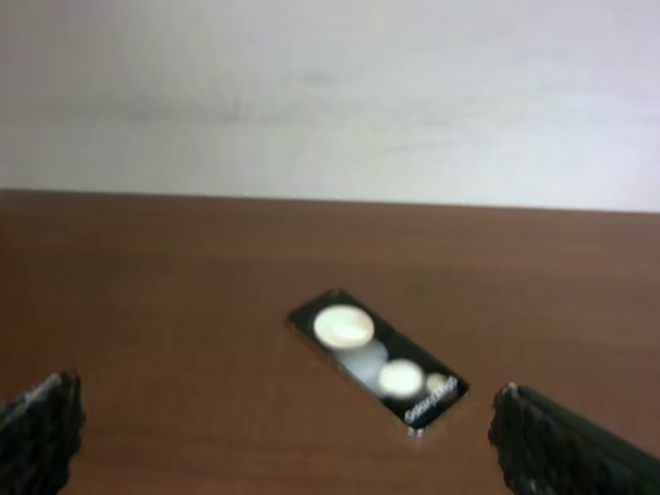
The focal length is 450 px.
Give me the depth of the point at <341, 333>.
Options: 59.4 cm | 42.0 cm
42.0 cm

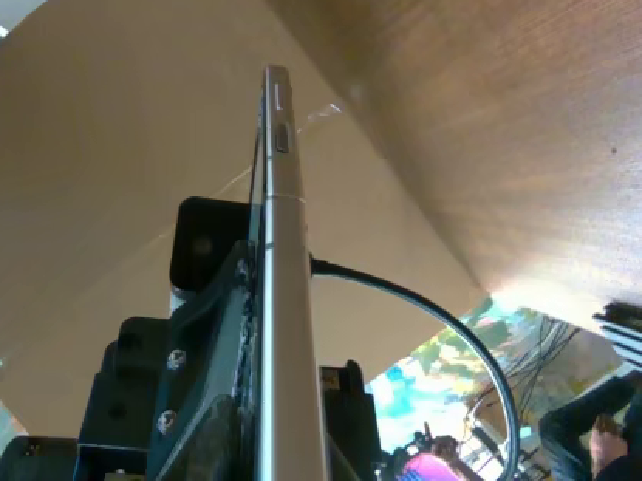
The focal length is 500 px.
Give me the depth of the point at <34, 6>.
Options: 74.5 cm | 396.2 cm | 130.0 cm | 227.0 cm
74.5 cm

